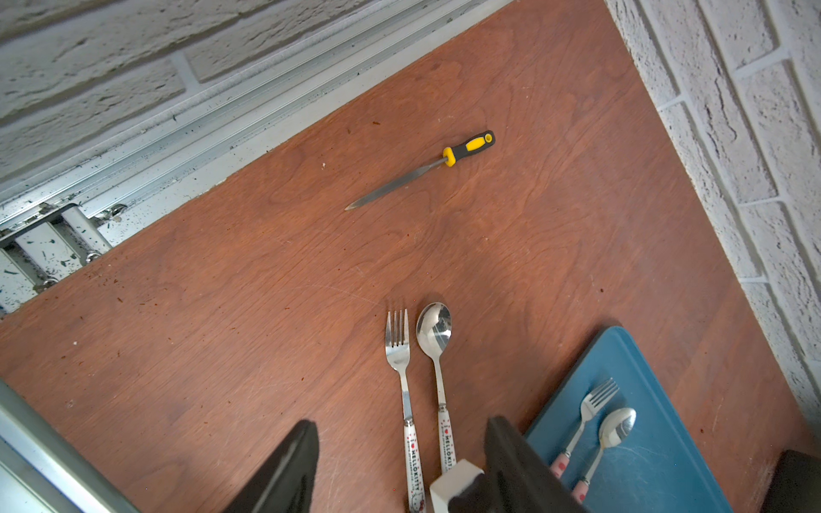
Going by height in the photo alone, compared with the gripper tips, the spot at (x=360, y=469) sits lower.
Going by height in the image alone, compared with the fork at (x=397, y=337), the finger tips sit lower.
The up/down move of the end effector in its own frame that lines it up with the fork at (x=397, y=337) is 9.3 cm down.
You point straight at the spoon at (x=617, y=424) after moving 24.8 cm right and 22.1 cm down.
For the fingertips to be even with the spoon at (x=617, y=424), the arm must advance 15.6 cm.
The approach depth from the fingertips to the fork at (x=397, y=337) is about 14.9 cm.
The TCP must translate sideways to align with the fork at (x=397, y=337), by 0.7 cm left.
